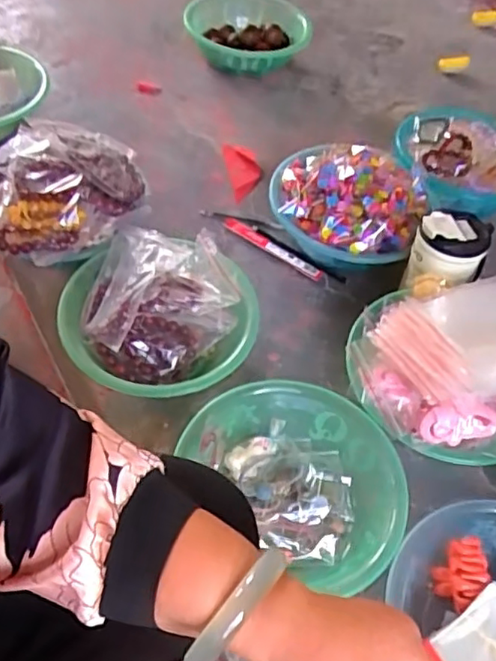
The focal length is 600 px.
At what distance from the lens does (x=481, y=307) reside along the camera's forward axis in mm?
716

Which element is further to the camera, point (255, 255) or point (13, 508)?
point (255, 255)

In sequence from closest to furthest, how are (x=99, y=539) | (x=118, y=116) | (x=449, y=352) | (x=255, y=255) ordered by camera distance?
(x=99, y=539)
(x=449, y=352)
(x=255, y=255)
(x=118, y=116)

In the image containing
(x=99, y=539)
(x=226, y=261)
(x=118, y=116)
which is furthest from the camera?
(x=118, y=116)

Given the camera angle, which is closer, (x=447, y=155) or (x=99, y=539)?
(x=99, y=539)

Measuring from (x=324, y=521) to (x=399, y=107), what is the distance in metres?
0.895

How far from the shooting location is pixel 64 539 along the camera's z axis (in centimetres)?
29.8

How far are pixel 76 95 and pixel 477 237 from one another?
852 mm

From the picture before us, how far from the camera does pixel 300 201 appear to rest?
869 mm

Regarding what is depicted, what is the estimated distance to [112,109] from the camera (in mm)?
1173

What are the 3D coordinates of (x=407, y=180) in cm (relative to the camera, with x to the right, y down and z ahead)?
(22.7, -21.3, 90.1)

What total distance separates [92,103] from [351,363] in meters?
0.812

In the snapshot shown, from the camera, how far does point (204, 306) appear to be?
2.479 ft

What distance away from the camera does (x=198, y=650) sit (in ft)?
0.948

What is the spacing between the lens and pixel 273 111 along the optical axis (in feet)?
4.061

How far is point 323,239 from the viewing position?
84.5 cm

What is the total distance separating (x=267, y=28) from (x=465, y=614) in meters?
1.152

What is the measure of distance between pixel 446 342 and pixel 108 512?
1.459ft

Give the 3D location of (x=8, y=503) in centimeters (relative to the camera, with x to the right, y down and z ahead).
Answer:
(-12.8, 9.2, 30.7)

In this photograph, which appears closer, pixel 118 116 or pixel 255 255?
pixel 255 255

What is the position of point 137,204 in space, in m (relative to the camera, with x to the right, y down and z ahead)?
(-0.156, -0.175, 0.851)

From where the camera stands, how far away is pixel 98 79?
1196 millimetres

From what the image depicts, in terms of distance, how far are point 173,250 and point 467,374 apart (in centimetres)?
37.8
